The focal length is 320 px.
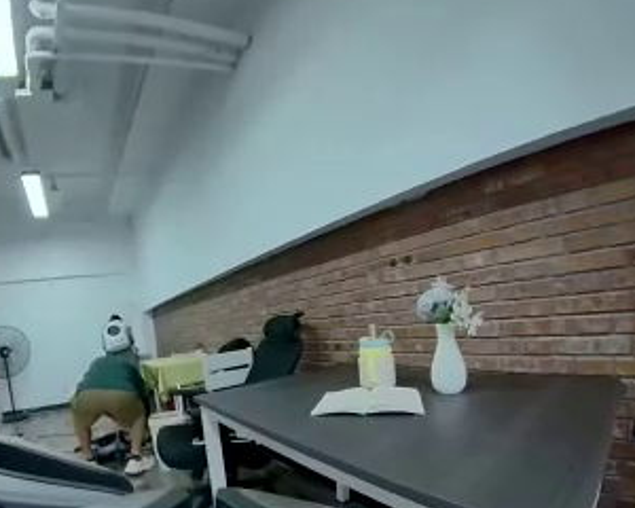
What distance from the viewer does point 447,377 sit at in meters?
0.908

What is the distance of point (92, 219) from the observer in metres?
4.219

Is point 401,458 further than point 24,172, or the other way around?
point 24,172

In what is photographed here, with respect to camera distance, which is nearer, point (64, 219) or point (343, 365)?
point (343, 365)

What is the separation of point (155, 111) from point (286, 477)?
330.9 centimetres

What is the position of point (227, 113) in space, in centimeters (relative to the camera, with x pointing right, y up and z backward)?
(-58.5, 103.4, -223.9)

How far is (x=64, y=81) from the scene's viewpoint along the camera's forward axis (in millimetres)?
1827

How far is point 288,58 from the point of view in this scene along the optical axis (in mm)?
1715

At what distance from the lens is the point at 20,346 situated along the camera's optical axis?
10.043 ft

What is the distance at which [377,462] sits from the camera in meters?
0.512

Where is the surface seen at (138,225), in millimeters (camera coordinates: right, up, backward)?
(-2675, 548, -4442)

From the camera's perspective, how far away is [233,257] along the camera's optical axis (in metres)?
2.224

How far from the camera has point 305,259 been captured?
6.173ft

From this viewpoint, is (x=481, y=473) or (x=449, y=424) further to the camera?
(x=449, y=424)

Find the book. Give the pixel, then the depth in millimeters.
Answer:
[367,403], 846 millimeters

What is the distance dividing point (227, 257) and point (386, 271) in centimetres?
125.4

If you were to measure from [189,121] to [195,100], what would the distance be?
21.5 centimetres

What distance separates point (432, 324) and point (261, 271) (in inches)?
49.83
